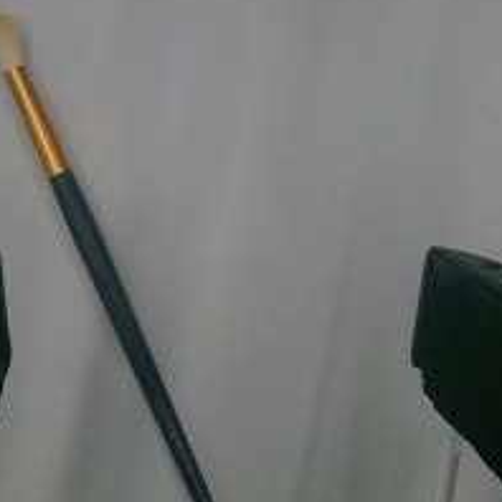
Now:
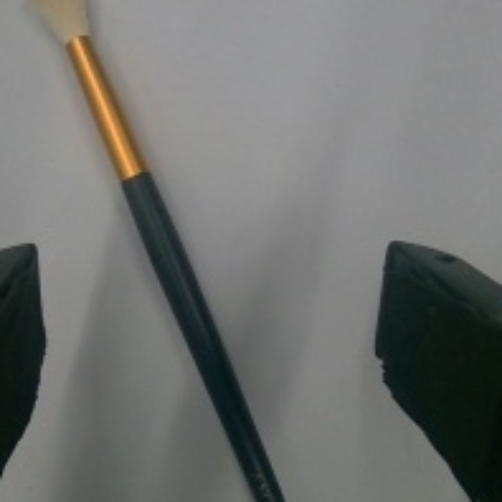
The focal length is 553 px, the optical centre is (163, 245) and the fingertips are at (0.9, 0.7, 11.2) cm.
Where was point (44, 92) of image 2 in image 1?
out of view
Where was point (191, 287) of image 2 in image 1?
[113, 277]
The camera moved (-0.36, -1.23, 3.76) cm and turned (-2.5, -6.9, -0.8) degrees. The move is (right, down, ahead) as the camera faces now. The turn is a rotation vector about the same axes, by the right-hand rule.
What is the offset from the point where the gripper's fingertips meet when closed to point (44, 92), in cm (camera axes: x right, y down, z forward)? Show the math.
Same point in image 1: out of view, so can't triangulate
Depth ~ 13.6 cm
Right of the camera = (x - centre x) * depth / focal length = (44 - 163) * 13.6 / 553 = -2.9 cm
Down from the camera = (y - centre y) * depth / focal length = (92 - 245) * 13.6 / 553 = -3.8 cm
From the fingertips = (right, down, depth) - fingertips = (-2.9, -3.8, 13.6) - (0.9, 0.7, 11.2) = (-3.8, -4.5, 2.4) cm
Is that point where the fingertips would close? no
